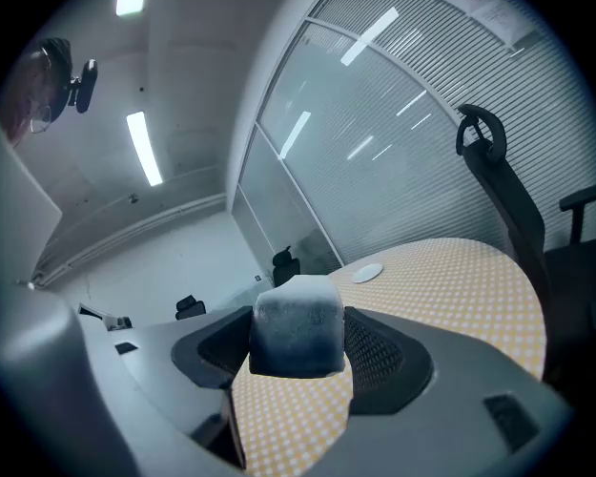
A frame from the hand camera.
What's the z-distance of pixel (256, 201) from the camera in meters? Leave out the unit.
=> 1.880
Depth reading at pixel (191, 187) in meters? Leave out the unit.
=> 2.586
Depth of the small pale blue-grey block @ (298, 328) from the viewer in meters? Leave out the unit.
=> 0.079
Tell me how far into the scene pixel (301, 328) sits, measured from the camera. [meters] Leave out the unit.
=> 0.079
